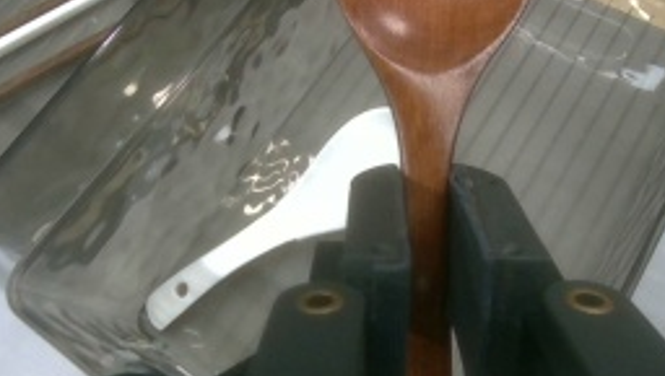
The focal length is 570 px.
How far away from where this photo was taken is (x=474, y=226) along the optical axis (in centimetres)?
8.1

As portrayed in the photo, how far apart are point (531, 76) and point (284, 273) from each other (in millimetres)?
142

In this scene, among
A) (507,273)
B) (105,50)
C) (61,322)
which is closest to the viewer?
(507,273)

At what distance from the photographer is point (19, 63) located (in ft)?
0.983

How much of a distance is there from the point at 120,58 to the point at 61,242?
0.071m

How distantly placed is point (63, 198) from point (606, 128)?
225 mm

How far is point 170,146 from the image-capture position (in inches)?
8.10

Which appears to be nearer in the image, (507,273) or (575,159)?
(507,273)

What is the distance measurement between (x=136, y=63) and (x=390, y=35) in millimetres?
156

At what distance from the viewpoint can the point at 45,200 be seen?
21.6 centimetres

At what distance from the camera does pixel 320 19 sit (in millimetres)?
250

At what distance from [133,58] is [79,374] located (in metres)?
0.131

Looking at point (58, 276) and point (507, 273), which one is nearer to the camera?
point (507, 273)

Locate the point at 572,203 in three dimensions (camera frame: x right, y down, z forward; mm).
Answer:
(101, 7, 231)

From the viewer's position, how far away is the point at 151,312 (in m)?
0.236

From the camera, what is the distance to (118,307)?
0.748 feet

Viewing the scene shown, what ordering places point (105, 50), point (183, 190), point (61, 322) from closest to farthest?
point (61, 322) < point (105, 50) < point (183, 190)

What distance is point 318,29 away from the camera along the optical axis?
25.2 centimetres

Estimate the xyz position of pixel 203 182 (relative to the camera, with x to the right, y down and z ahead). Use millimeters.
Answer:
(-52, -2, 236)

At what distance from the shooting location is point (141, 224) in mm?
215

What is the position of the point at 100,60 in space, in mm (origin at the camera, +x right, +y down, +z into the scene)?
(-82, -46, 206)

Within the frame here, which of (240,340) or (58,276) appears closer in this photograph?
(58,276)
